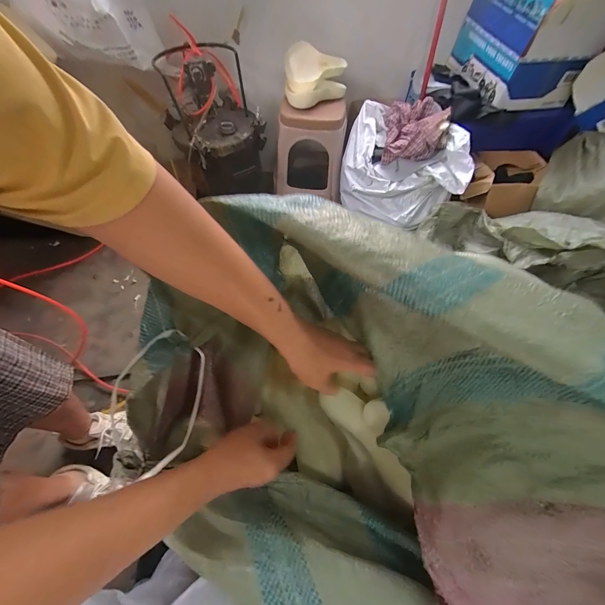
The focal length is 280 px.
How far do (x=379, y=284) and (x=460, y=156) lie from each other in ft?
3.435

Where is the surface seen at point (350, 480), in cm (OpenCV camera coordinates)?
(8.3, 30.9, 49.3)

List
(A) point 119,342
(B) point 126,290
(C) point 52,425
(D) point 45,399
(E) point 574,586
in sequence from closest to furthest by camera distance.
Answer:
(E) point 574,586 → (D) point 45,399 → (C) point 52,425 → (A) point 119,342 → (B) point 126,290

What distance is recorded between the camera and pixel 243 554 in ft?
1.005

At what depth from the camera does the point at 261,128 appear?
1146mm

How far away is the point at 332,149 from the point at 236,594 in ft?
4.355

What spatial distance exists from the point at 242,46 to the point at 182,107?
0.362 m

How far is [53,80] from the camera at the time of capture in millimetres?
176

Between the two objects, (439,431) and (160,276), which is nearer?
(160,276)

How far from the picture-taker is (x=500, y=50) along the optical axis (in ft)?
3.483

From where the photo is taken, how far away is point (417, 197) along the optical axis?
114.4 cm

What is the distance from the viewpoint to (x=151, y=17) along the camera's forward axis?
1.019 meters

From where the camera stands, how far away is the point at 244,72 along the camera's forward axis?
47.22 inches

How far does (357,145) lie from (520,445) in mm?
1133

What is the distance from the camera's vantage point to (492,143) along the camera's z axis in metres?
1.219

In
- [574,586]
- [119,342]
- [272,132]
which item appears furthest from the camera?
[272,132]

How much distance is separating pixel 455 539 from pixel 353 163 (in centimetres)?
118.3

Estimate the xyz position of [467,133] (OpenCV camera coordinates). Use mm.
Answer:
(614, -630, 1056)

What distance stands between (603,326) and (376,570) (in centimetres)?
36.8

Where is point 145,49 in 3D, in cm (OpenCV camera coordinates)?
(-59.7, -96.0, 107.8)

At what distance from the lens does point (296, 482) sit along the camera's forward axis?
1.261 ft

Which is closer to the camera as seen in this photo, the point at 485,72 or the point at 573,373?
the point at 573,373

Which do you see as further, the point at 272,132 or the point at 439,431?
the point at 272,132
